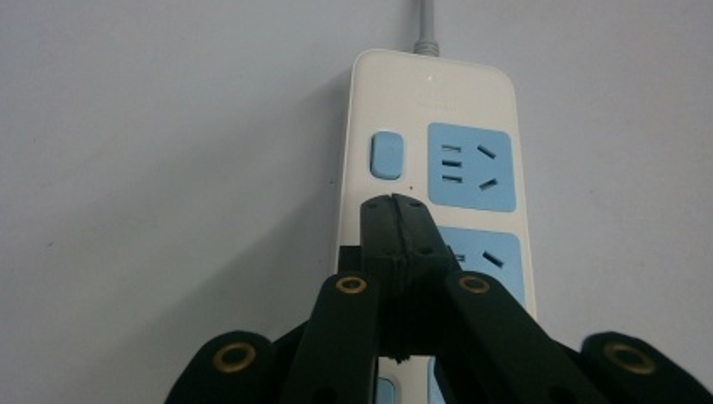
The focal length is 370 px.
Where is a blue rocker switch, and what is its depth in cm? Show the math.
Location: (387, 140)
Edges: (372, 155), (402, 155)
Apparent size = 402 − 372 = 30 px
Physical size ≈ 1.2 cm
Depth = focal length × physical size / apparent size = 370 × 1.2 / 30 = 14.8 cm
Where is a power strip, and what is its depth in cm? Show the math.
Location: (431, 147)
Edges: (344, 173), (523, 188)
Apparent size = √((523 − 344)² + (188 − 173)²) = 180 px
Physical size ≈ 7.0 cm
Depth = focal length × physical size / apparent size = 370 × 7.0 / 180 = 14.4 cm
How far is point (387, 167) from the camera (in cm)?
13.5
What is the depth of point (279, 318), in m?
0.142
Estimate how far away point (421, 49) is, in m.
0.172
